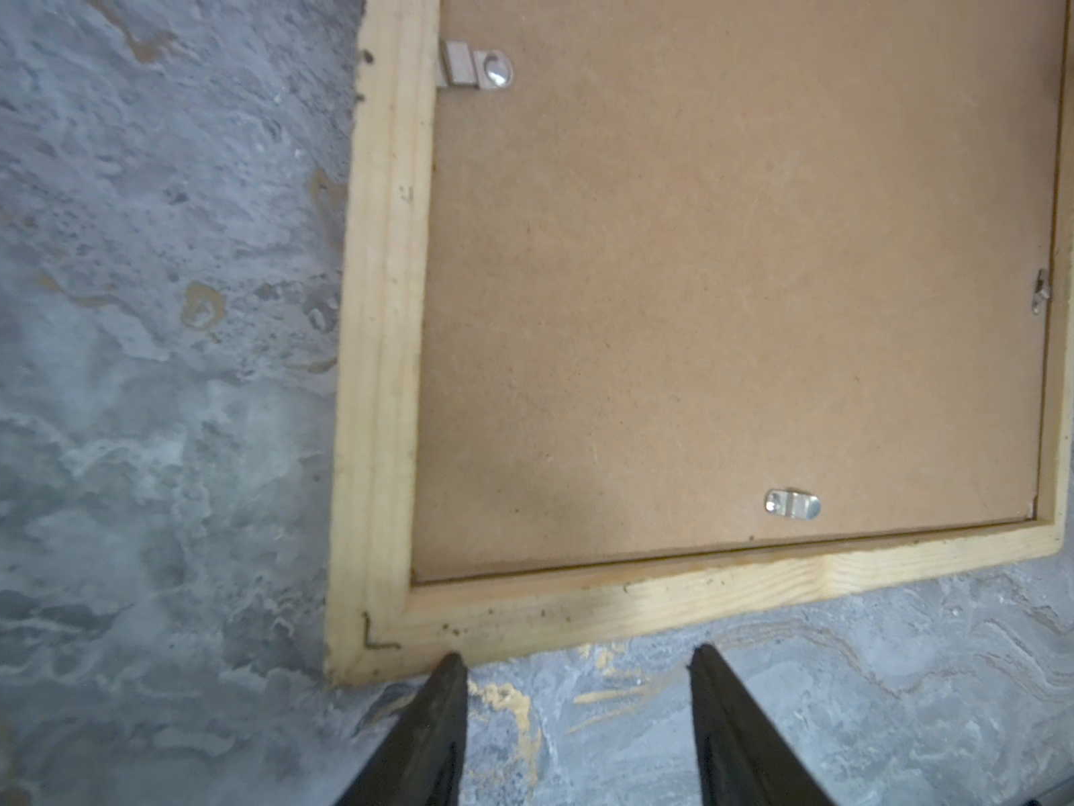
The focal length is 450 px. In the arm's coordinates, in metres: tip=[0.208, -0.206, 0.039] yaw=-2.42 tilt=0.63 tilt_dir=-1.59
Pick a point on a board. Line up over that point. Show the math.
Board: at (713, 280)
Where the gripper would land: (542, 636)
Gap right in the image ~ 0.058 m
Gap up in the image ~ 0.087 m
Image right, in the arm's axes = (cos(yaw), sin(yaw)) = (cos(-2.42), sin(-2.42)) = (-0.751, -0.661)
Image up, in the arm's axes = (-sin(yaw), cos(yaw)) = (0.661, -0.751)
Move = gap right * image right + gap up * image up = 0.058 * (-0.751, -0.661) + 0.087 * (0.661, -0.751) = (0.014, -0.104) m
Goal = tip + move = (0.208, -0.206) + (0.014, -0.104) = (0.222, -0.310) m
Length of the move = sqrt(0.014**2 + (-0.104)**2) = 0.105 m
Already lined up (within 0.02 m)? 0.105 >= 0.02, so no
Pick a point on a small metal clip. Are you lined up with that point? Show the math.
Small metal clip: at (791, 505)
Where the gripper would land: (542, 636)
Gap right in the image ~ 0.094 m
Gap up in the image ~ 0.020 m
Image right, in the arm's axes = (cos(yaw), sin(yaw)) = (cos(-2.42), sin(-2.42)) = (-0.751, -0.661)
Image up, in the arm's axes = (-sin(yaw), cos(yaw)) = (0.661, -0.751)
Move = gap right * image right + gap up * image up = 0.094 * (-0.751, -0.661) + 0.020 * (0.661, -0.751) = (-0.057, -0.077) m
Goal = tip + move = (0.208, -0.206) + (-0.057, -0.077) = (0.151, -0.283) m
Length of the move = sqrt((-0.057)**2 + (-0.077)**2) = 0.096 m
Lined up (within 0.02 m)? 0.096 >= 0.02, so no
